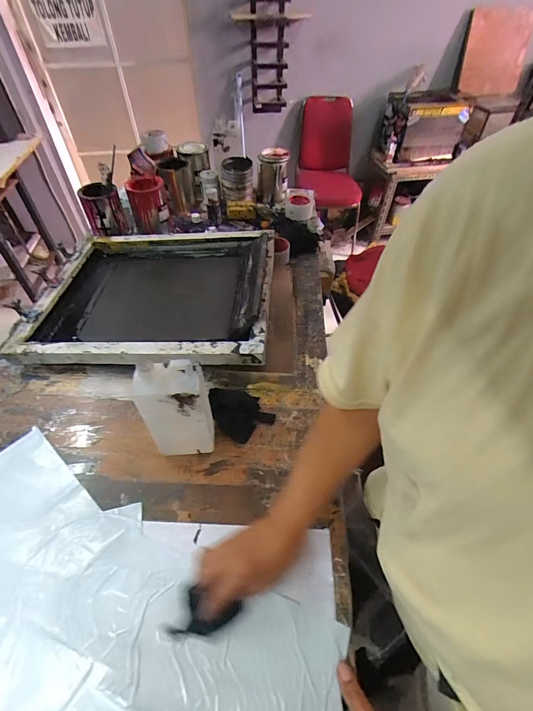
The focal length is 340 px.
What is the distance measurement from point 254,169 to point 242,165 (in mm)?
46

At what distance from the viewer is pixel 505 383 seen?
7.99 inches

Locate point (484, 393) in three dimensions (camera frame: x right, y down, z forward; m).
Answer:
(0.139, 0.024, 0.213)

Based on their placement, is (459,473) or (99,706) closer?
(459,473)

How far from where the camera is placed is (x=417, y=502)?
0.29 meters

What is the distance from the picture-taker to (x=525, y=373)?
19.3 centimetres

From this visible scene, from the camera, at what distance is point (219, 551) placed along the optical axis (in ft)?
1.44

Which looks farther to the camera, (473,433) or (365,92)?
(365,92)

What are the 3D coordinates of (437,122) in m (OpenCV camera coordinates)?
(1.072, -1.459, 2.106)

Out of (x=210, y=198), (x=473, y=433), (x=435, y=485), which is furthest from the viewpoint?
(x=210, y=198)

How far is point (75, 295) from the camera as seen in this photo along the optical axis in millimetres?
879

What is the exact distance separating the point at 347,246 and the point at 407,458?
8.244ft

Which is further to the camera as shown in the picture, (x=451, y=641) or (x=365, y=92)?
(x=365, y=92)

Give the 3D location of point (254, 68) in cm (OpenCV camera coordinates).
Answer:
(-7.4, -172.0, 201.5)

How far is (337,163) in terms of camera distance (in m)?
2.54

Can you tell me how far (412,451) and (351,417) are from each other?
0.15 metres

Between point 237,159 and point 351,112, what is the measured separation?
163.7 centimetres

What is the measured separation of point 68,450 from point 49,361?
21.8 cm

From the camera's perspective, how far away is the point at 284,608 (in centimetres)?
45.5

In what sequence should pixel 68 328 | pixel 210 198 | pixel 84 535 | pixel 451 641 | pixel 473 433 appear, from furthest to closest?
pixel 210 198
pixel 68 328
pixel 84 535
pixel 451 641
pixel 473 433

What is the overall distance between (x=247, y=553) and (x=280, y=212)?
3.536 ft

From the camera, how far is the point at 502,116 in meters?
2.09

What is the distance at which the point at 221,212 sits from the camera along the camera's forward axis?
110.9 centimetres
